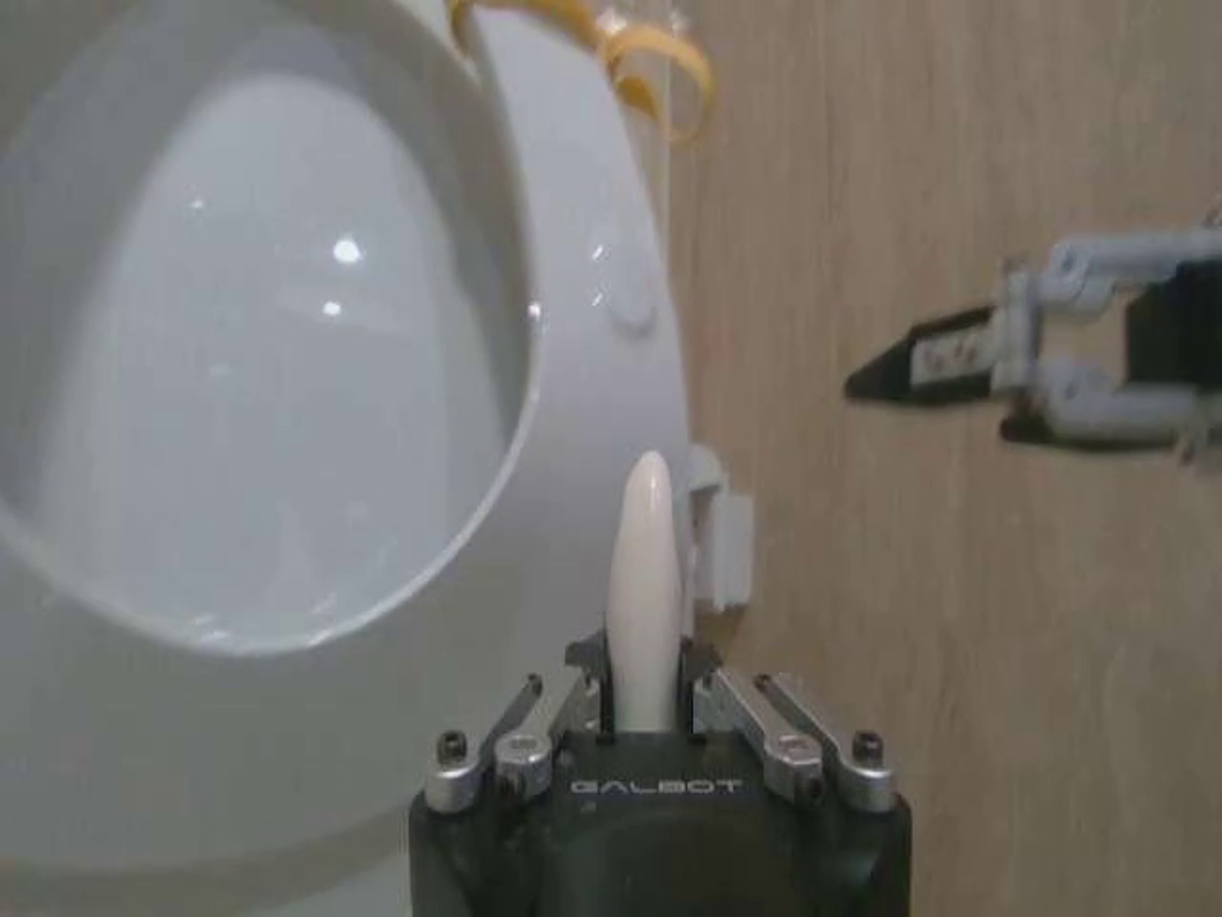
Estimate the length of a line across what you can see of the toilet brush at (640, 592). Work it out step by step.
Actual size ≈ 2.1 cm
Opposite edges: (610, 591), (683, 594)
Size in the image = √((683 - 610)² + (594 - 591)²) = 73 px
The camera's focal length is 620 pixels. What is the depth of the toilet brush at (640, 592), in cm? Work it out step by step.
Depth = focal length · actual size / size in the image = 620 · 2.1 / 73 = 17.8 cm
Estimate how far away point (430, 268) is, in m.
0.35
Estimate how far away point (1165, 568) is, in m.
0.38
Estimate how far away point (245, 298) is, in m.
0.29
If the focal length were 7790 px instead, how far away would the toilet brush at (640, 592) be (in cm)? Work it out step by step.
Depth = focal length · actual size / size in the image = 7790 · 2.1 / 73 = 224.1 cm
